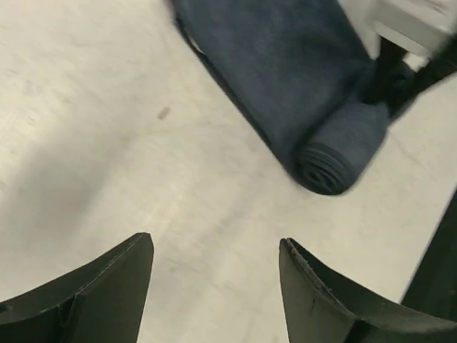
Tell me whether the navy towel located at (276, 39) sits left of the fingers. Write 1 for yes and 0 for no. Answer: 0
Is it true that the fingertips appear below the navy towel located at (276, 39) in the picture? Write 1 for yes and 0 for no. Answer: 1
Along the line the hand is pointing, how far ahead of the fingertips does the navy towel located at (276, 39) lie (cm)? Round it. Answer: approximately 23 centimetres
